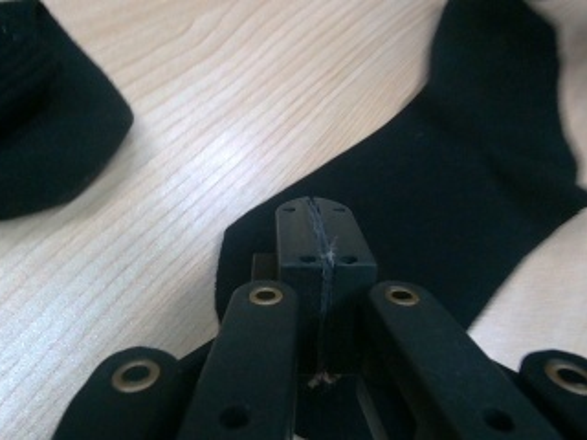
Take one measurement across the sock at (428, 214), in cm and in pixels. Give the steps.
Actual size ≈ 8.0 cm
Opposite edges: (357, 145), (500, 284)
Size in pixels = √((500 − 357)² + (284 − 145)²) = 199 px
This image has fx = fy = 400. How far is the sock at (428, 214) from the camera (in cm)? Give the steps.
Depth = focal length × actual size ÷ size in pixels = 400 × 8.0 ÷ 199 = 16.1 cm
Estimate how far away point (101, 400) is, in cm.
5.3
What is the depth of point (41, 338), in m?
0.116
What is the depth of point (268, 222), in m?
0.143
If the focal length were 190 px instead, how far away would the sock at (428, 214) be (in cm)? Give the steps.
Depth = focal length × actual size ÷ size in pixels = 190 × 8.0 ÷ 199 = 7.6 cm
